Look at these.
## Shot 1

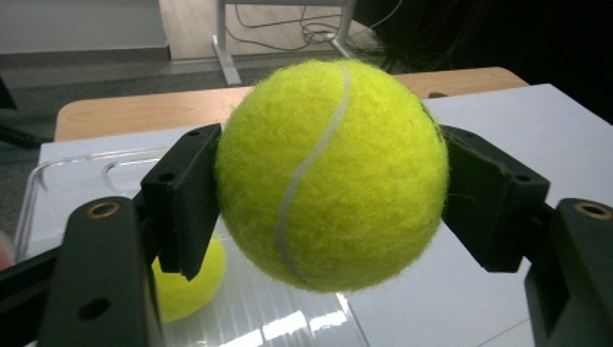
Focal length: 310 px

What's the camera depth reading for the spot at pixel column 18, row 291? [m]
Approx. 0.064 m
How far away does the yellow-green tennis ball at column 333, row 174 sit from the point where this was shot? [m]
Approx. 0.074 m
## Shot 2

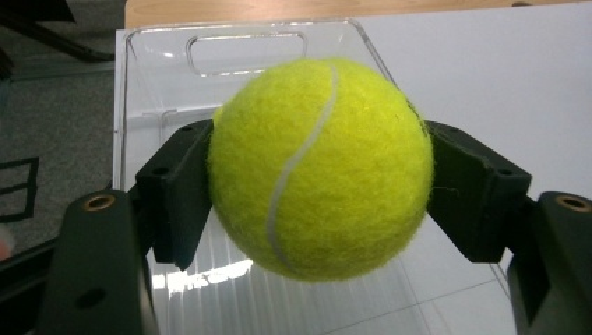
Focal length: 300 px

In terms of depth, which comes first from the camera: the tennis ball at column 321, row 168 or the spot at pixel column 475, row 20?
The tennis ball at column 321, row 168
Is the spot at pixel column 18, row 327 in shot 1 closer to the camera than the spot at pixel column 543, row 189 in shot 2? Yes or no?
Yes
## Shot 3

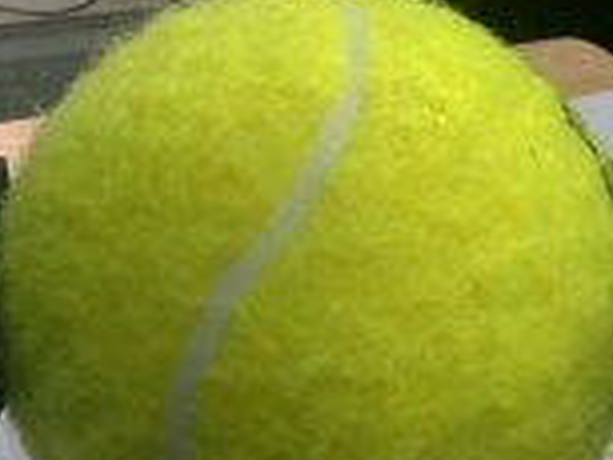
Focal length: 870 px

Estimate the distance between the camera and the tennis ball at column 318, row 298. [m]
Approx. 0.074 m
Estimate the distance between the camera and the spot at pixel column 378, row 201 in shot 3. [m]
Approx. 0.076 m
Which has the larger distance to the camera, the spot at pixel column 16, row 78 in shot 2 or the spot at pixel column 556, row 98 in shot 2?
The spot at pixel column 16, row 78 in shot 2
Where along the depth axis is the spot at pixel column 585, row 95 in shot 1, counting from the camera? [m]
Approx. 1.127 m
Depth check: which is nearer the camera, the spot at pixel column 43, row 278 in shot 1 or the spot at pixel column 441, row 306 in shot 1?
The spot at pixel column 43, row 278 in shot 1
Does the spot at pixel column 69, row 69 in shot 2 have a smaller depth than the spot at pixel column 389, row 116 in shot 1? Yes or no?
No
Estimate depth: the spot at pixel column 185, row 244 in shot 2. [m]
Approx. 0.082 m
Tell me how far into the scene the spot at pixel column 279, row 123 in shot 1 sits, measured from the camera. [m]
Approx. 0.079 m
